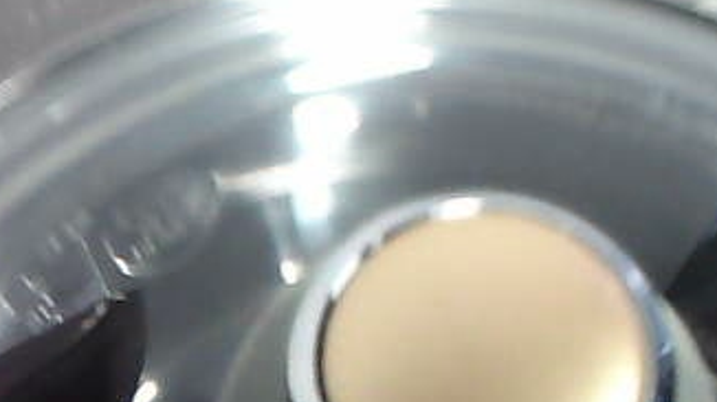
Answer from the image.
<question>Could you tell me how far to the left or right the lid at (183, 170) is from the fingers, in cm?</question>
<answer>6.5cm to the left</answer>
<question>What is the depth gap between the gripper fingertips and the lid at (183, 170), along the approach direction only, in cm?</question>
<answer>8.2cm</answer>
